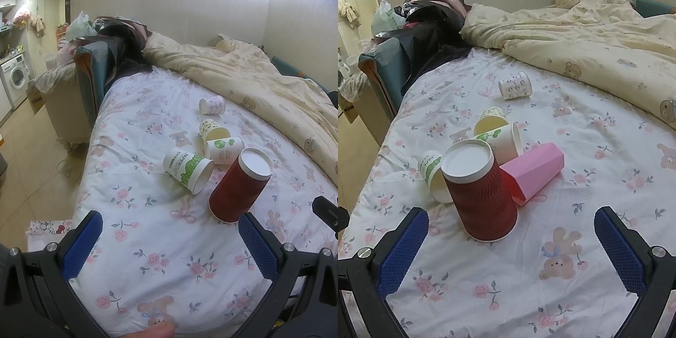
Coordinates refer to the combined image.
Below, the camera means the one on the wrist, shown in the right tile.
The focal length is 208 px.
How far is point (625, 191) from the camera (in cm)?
28.2
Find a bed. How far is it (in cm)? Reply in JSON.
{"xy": [553, 297], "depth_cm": 19.1}
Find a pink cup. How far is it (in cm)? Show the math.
Pixel: (536, 172)
Edges: (523, 154), (544, 186)
Span in the image = √((544 − 523)² + (186 − 154)²) = 38 px
Physical span ≈ 5.6 cm
Depth = focal length × physical span / span in the image = 208 × 5.6 / 38 = 30.7 cm
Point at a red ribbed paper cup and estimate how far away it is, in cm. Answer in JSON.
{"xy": [482, 193], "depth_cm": 21.5}
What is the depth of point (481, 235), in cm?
25.6
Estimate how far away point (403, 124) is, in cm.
48.4
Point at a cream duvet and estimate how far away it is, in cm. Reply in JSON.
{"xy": [637, 68], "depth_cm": 40.5}
